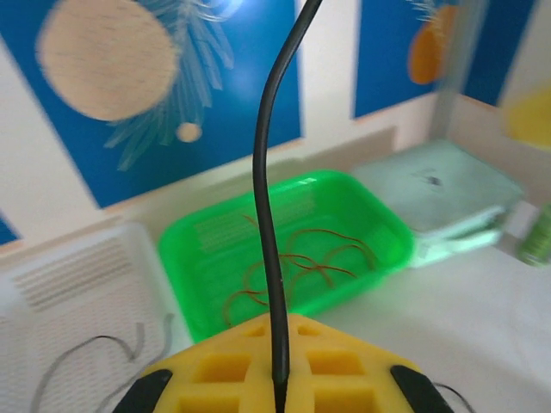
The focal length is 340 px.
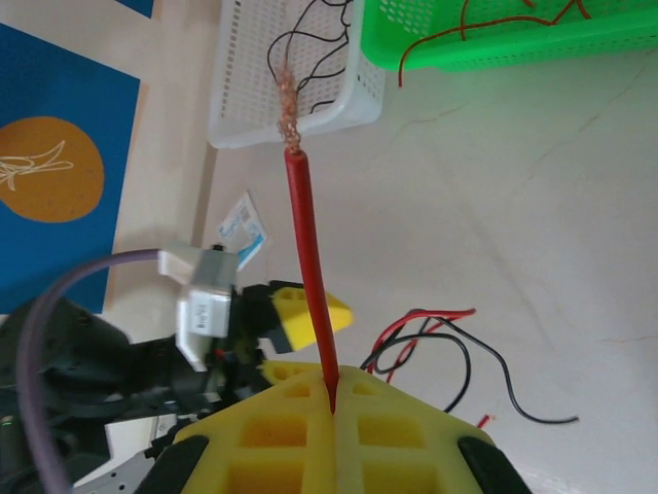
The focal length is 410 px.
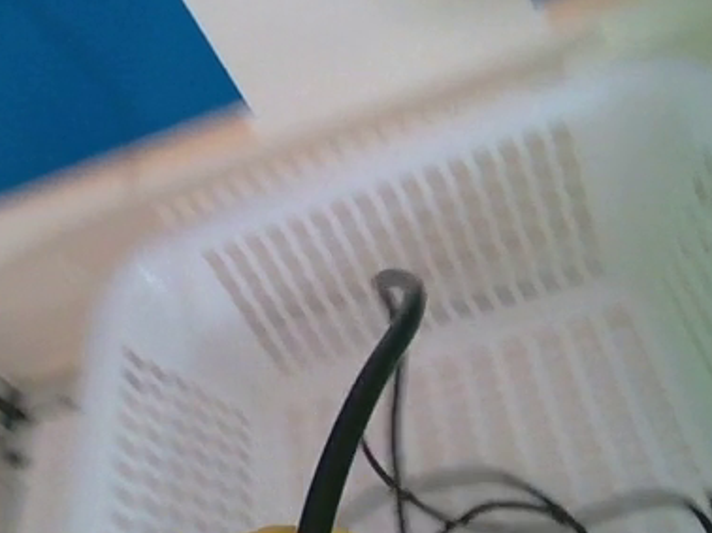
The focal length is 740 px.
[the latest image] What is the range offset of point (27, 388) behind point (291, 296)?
136 mm

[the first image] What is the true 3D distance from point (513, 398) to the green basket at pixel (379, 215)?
302 mm

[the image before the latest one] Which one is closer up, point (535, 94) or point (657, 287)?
point (657, 287)

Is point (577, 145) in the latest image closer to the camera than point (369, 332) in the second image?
yes

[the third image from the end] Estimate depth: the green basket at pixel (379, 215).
576 mm

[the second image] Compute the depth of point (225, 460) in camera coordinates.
59 mm

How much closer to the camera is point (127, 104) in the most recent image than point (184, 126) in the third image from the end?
255 mm

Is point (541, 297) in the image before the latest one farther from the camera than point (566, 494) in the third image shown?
yes

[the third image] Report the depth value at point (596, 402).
317 mm

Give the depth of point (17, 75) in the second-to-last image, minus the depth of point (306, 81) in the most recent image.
259 mm

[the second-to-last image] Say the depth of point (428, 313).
409 mm

